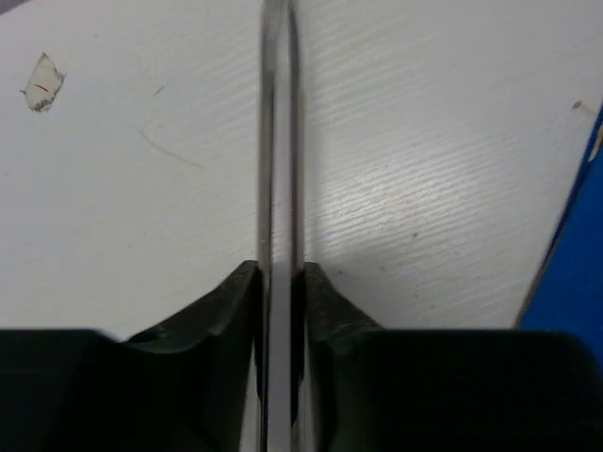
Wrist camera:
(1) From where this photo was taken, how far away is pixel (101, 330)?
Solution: About 0.19 m from the camera.
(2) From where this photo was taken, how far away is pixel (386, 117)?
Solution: About 0.17 m from the camera.
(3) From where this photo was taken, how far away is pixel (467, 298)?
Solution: About 0.16 m from the camera.
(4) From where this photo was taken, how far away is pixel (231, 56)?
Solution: About 0.19 m from the camera.
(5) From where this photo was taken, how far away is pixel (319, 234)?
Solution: About 0.17 m from the camera.
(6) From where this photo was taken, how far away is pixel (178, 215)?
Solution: About 0.18 m from the camera.
